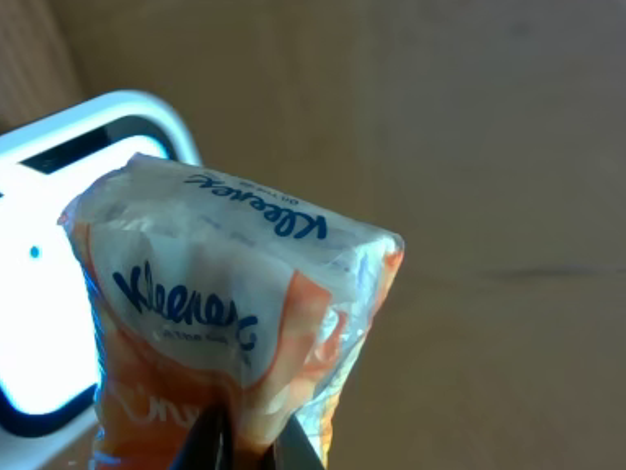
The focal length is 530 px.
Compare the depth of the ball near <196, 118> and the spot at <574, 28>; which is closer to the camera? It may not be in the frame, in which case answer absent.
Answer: absent
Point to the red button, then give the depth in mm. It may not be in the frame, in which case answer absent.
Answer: absent
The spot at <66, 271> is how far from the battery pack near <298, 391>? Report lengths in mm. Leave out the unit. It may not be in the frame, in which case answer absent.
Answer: absent
Find the Kleenex tissue pack. Give the pixel, then the depth in mm. It may not be in the frame, in which case answer absent.
Answer: <227, 301>, 82 millimeters
